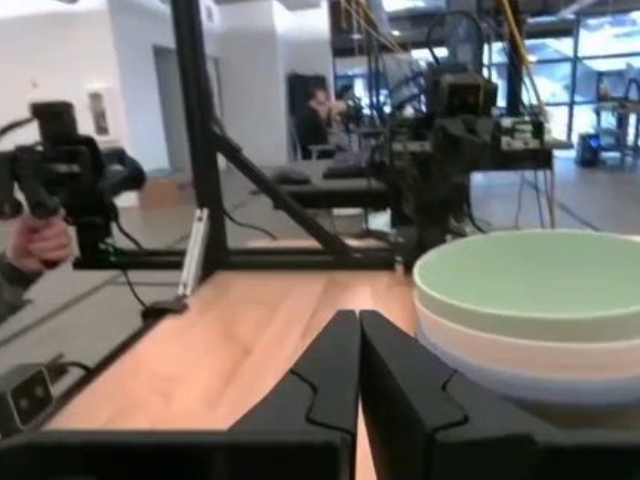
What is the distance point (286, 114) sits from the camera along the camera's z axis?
222.49 inches

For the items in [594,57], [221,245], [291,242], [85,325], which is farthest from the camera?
[594,57]

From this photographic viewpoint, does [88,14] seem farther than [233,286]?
Yes

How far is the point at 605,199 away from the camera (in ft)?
14.59

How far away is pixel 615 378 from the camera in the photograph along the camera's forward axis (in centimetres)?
22.0

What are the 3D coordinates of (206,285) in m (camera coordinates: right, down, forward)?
(-0.177, 0.071, 0.748)

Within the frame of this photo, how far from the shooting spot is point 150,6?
562.8cm

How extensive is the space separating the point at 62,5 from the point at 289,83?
98.75 inches

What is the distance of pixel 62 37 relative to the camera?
512.6 centimetres

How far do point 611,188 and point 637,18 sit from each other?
1.75 meters

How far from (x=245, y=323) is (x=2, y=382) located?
271 mm

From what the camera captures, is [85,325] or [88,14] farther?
[88,14]

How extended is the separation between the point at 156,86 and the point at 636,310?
20.453 feet

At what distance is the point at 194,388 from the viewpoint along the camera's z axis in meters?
0.47

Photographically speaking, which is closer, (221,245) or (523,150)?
(523,150)

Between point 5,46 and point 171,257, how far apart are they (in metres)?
5.70

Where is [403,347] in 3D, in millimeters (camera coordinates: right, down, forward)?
(15, 19, 84)

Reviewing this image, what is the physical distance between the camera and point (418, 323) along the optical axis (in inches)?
11.09

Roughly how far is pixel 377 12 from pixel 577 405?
559.9 cm

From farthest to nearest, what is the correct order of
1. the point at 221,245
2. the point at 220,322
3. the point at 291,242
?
the point at 291,242
the point at 221,245
the point at 220,322

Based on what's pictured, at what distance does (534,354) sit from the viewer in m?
0.23

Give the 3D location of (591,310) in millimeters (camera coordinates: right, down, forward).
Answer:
(176, 46, 309)

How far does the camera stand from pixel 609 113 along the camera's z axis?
4984mm
